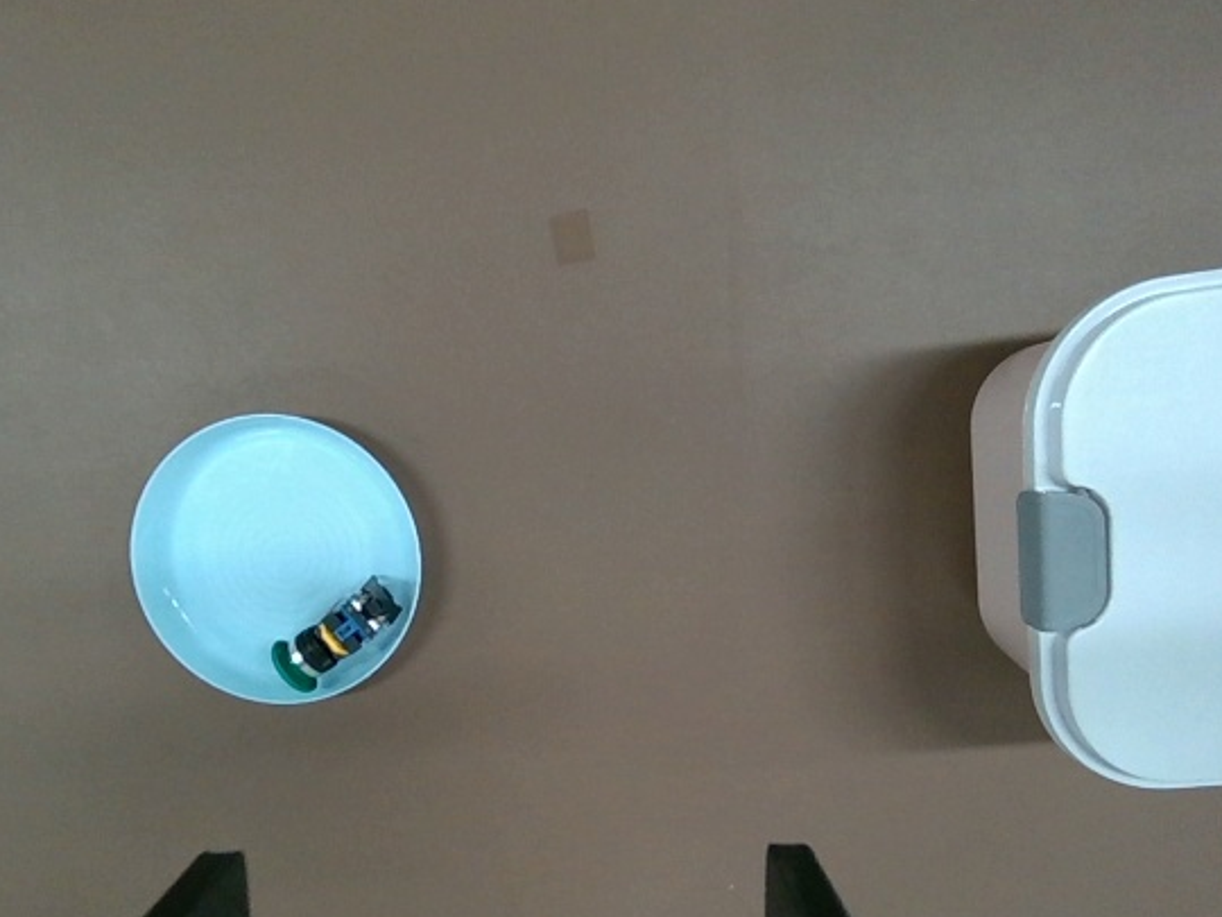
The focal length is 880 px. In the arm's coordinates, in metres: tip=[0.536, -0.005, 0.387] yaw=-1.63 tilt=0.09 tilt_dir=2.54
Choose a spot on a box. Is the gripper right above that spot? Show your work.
Box: pixel (1173, 551)
Going straight down, the gripper lands at: (582, 529)
Gap right in the image ≈ 0.268 m
Gap up in the image ≈ 0.012 m, ignoring height (the point only appears below the landing spot because of the viewpoint)
Image right, in the arm's axes = (cos(yaw), sin(yaw)) = (cos(-1.63), sin(-1.63)) = (-0.059, -0.998)
Image up, in the arm's axes = (-sin(yaw), cos(yaw)) = (0.998, -0.059)
Move = gap right × image right + gap up × image up = 0.268 × (-0.059, -0.998) + 0.012 × (0.998, -0.059) = (-0.004, -0.268) m
Target = tip + move = (0.536, -0.005) + (-0.004, -0.268) = (0.532, -0.273) m
Distance to move = √((-0.004)² + (-0.268)²) = 0.268 m
Lined up (within 0.02 m)? 0.268 ≥ 0.02, so no
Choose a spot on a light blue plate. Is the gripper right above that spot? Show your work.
Light blue plate: pixel (247, 528)
Going straight down, the gripper lands at: (582, 529)
Gap right in the image ≈ -0.215 m
Gap up in the image ≈ 0.002 m
Image right, in the arm's axes = (cos(yaw), sin(yaw)) = (cos(-1.63), sin(-1.63)) = (-0.059, -0.998)
Image up, in the arm's axes = (-sin(yaw), cos(yaw)) = (0.998, -0.059)
Move = gap right × image right + gap up × image up = -0.215 × (-0.059, -0.998) + 0.002 × (0.998, -0.059) = (0.015, 0.214) m
Target = tip + move = (0.536, -0.005) + (0.015, 0.214) = (0.551, 0.209) m
Distance to move = √(0.015² + 0.214²) = 0.215 m
Lined up (within 0.02 m)? 0.215 ≥ 0.02, so no
